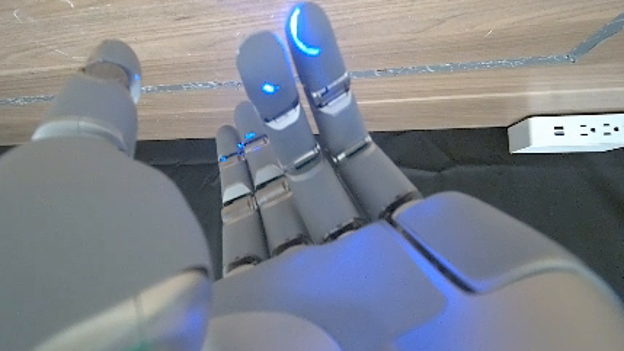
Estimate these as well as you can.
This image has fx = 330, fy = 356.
Q: How far is pixel (x=438, y=82) located from pixel (x=252, y=21) in inches?
A: approximately 9.4 in
Q: How far off is pixel (x=469, y=13) from whoever took this picture in inches?
A: approximately 10.4 in
Q: What is the distance between the camera and pixel (x=45, y=53) in inches?
A: approximately 11.9 in
Q: What's the distance to pixel (x=415, y=92) from the camera position in inches?
A: approximately 16.9 in
Q: Give the depth of pixel (x=232, y=53) relative to the camera. Answer in inches.
A: approximately 12.4 in
Q: Tell me the distance between pixel (x=232, y=53) and pixel (x=469, y=13). Answer in inches.
A: approximately 8.2 in
